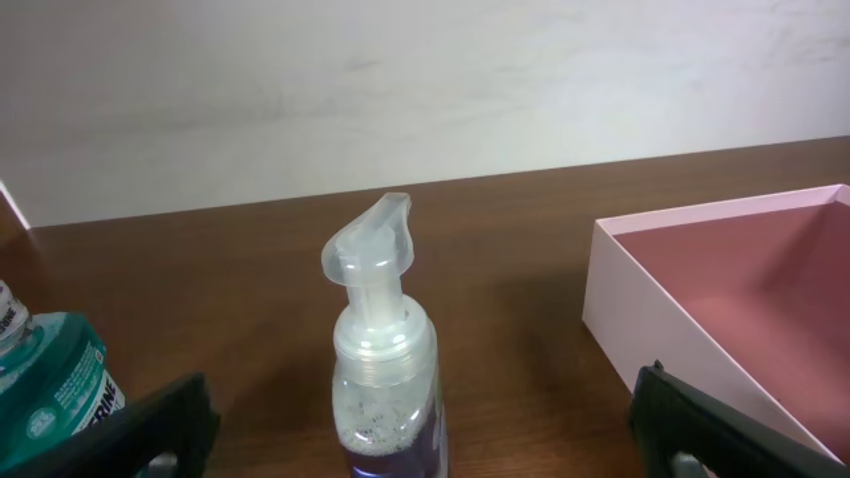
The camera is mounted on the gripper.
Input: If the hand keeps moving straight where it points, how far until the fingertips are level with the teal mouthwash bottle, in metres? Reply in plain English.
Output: Counting only the direction the gripper points, the teal mouthwash bottle is ahead of the jaw tips by 0.060 metres.
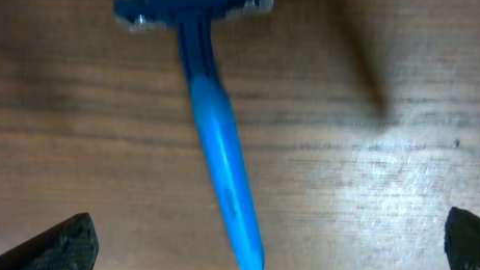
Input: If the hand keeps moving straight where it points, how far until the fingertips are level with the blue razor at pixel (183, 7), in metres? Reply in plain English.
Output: Counting only the direction the gripper points, the blue razor is ahead of the jaw tips by 0.022 metres.
